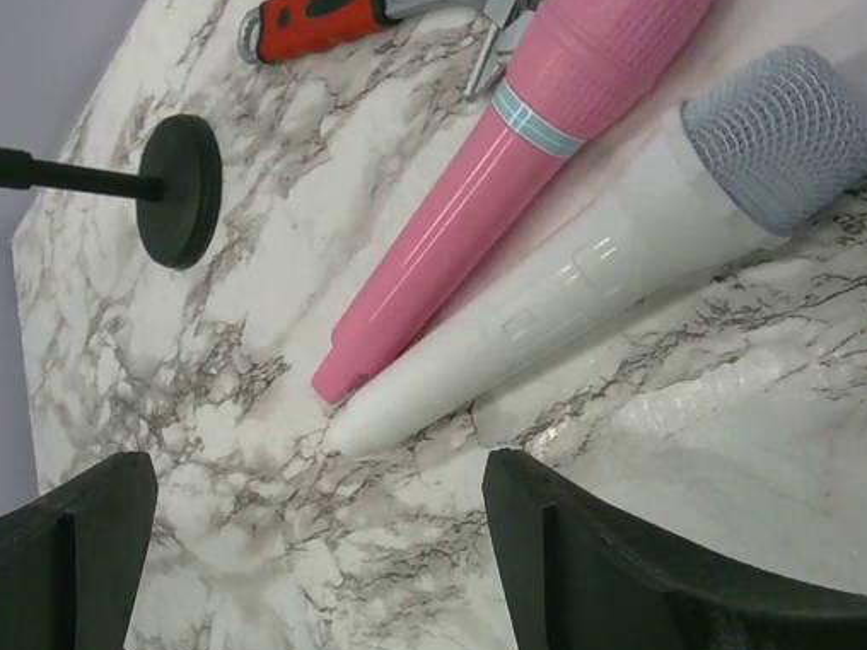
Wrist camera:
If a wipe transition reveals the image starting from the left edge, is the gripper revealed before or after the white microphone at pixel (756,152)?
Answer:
before
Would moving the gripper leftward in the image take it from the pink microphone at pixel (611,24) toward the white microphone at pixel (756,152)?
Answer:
no
